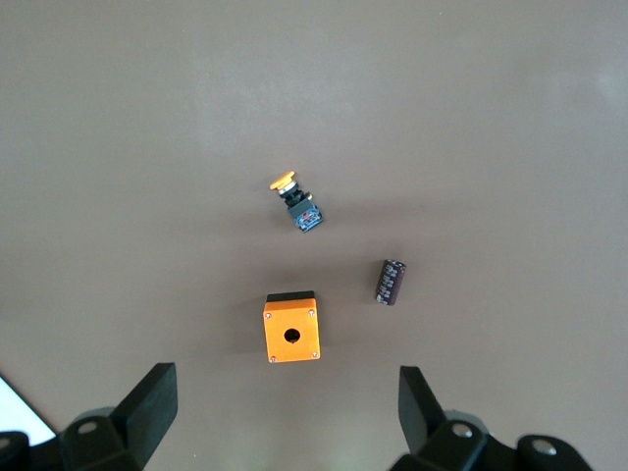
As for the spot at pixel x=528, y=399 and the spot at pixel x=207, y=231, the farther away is the spot at pixel x=528, y=399.
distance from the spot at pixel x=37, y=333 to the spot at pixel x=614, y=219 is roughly 0.880m
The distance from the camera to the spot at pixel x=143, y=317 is 0.568m.
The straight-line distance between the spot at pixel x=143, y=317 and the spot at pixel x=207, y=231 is 0.169m.
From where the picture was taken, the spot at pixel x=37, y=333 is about 0.568m away.
